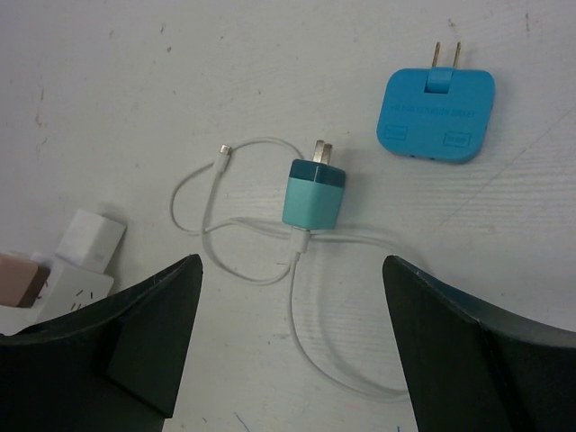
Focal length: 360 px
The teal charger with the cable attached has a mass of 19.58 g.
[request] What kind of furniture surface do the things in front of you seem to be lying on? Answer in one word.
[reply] Table
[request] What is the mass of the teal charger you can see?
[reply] The teal charger has a mass of 19.58 g.
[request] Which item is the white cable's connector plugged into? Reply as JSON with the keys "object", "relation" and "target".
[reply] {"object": "white cable connector", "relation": "plugged into", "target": "teal charger"}
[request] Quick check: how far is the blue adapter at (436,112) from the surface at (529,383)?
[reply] 0.190 meters
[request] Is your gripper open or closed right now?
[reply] My gripper is open.
